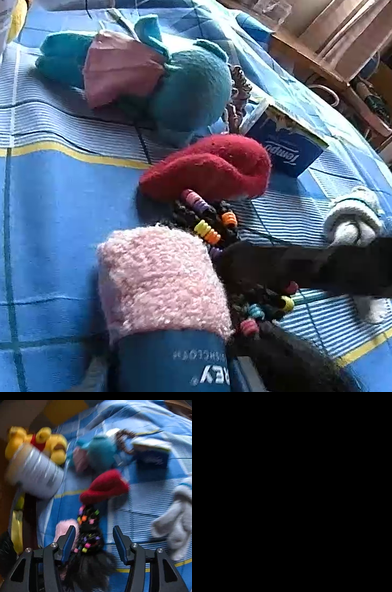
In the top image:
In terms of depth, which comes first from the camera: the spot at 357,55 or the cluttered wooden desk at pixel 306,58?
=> the cluttered wooden desk at pixel 306,58
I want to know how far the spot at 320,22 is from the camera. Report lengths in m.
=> 1.39 m
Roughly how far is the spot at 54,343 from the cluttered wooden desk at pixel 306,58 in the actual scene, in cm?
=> 110 cm
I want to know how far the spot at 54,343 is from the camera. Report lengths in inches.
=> 4 in
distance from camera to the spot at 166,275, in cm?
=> 11 cm
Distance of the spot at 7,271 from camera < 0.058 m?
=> no
